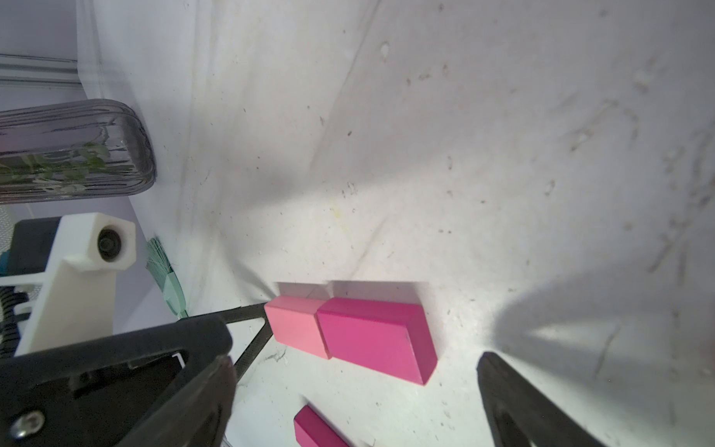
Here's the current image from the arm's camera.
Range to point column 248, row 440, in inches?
16.4 in
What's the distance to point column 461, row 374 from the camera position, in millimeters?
117 mm
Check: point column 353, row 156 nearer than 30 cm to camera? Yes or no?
yes
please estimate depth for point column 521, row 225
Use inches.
3.3 in
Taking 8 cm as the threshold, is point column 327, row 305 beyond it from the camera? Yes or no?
yes
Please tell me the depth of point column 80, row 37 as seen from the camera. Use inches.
14.3 in
